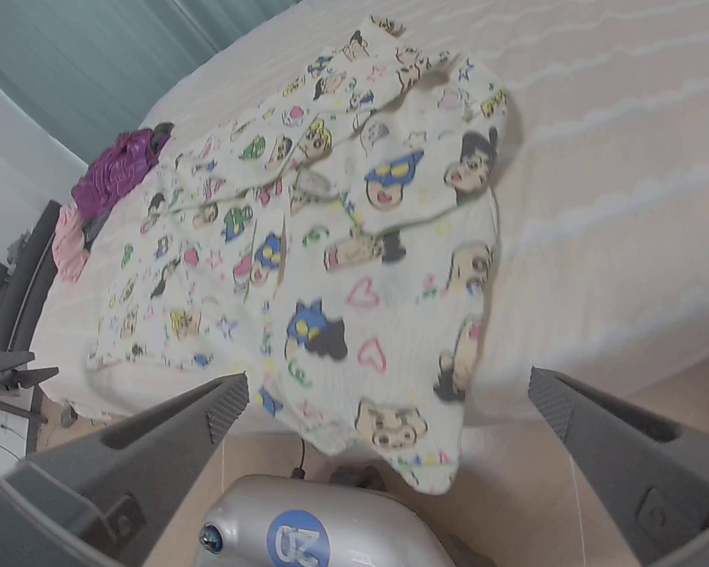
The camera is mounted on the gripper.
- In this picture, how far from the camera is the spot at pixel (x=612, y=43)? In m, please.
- roughly 0.169 metres
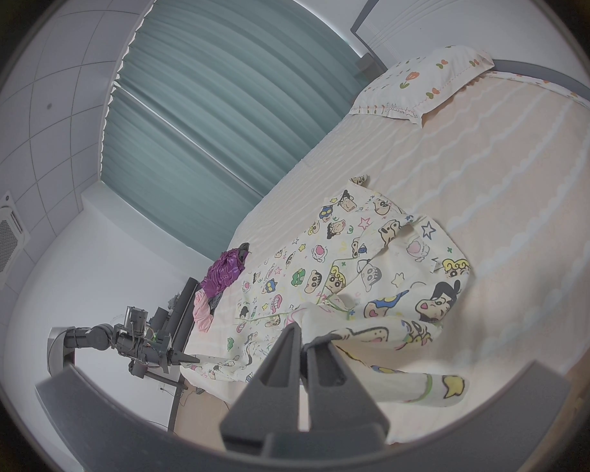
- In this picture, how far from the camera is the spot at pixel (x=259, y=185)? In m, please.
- roughly 1.760 metres
